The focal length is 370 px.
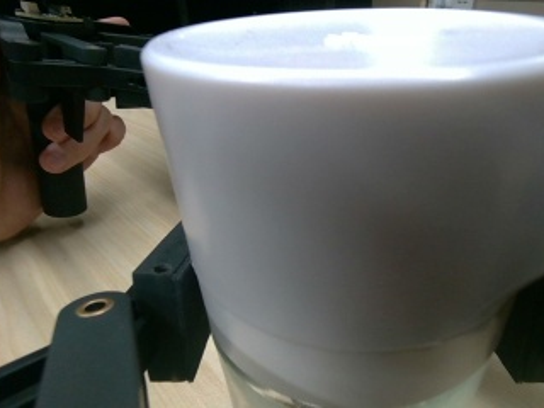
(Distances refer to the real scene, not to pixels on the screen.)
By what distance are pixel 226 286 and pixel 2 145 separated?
273 mm

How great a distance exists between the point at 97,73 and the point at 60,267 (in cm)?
13.5

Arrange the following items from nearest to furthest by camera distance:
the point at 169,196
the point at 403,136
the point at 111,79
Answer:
the point at 403,136 → the point at 111,79 → the point at 169,196

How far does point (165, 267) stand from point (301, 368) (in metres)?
0.033

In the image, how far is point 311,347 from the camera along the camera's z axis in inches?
2.33

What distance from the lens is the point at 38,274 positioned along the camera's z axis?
0.857ft

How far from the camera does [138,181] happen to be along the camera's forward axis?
14.24 inches

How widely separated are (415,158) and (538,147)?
0.015 metres

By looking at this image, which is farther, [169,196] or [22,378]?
[169,196]

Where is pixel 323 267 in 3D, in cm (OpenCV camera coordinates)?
(0.7, 0.9, 5.0)

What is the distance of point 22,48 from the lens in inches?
7.85

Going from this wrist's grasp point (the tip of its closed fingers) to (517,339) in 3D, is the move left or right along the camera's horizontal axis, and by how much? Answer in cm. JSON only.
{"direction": "right", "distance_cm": 3.1}

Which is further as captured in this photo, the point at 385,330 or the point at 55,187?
the point at 55,187

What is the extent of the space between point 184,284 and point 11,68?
0.197m

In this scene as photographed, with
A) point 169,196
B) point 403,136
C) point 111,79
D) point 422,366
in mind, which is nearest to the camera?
point 403,136

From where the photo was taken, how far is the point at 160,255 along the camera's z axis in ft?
0.262

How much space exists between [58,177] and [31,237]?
0.180 ft

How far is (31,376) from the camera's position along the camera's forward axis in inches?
2.64

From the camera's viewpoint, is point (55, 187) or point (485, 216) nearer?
point (485, 216)

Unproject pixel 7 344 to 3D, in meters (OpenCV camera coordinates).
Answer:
(-0.144, 0.077, 0.214)

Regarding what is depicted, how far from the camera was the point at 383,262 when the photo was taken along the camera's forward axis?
0.048m

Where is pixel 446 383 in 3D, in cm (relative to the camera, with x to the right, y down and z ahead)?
(3.2, 3.3, 6.4)

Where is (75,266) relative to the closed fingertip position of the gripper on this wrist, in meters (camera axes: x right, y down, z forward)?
(-0.153, 0.034, 0.154)

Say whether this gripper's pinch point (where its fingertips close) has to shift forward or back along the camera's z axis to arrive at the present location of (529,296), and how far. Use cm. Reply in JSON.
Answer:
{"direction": "back", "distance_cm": 4.4}

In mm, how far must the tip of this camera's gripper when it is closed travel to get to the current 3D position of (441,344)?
56

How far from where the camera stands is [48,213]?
0.959 ft

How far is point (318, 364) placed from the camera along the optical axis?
2.40 inches
